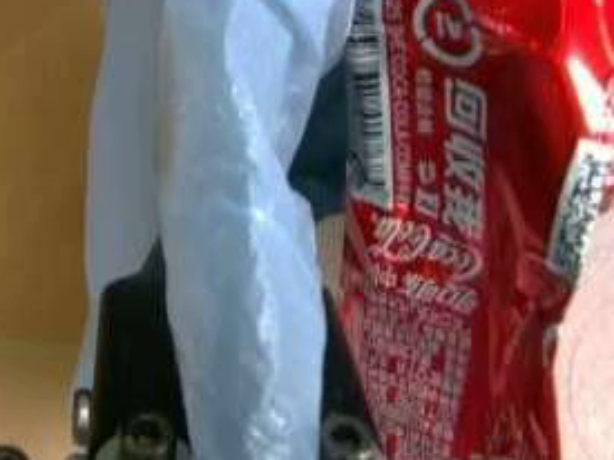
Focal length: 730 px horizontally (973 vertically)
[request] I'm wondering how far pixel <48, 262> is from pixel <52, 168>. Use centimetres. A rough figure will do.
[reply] Approximately 9 centimetres
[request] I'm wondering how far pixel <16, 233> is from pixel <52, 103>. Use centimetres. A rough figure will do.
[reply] Approximately 14 centimetres
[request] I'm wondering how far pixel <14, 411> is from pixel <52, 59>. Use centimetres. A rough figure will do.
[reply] Approximately 35 centimetres
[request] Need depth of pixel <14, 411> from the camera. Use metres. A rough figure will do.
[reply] Approximately 0.77 metres
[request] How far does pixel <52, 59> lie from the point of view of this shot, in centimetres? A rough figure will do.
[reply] Approximately 90 centimetres
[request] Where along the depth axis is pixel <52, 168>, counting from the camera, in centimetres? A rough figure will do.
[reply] Approximately 87 centimetres
